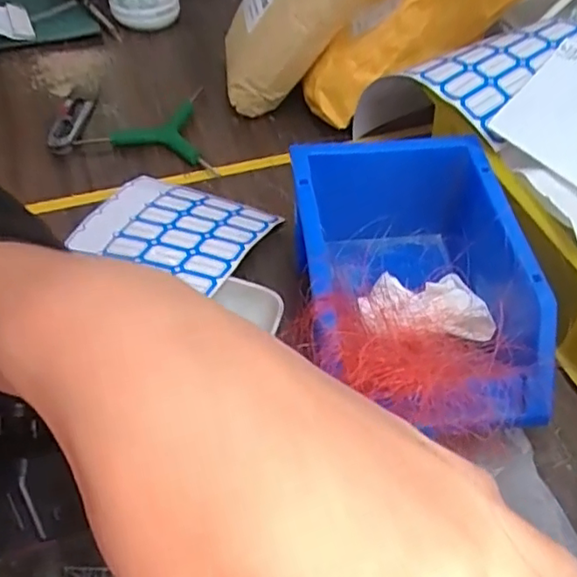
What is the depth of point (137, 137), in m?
0.478
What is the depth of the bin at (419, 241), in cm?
34.1
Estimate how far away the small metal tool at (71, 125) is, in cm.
47.9
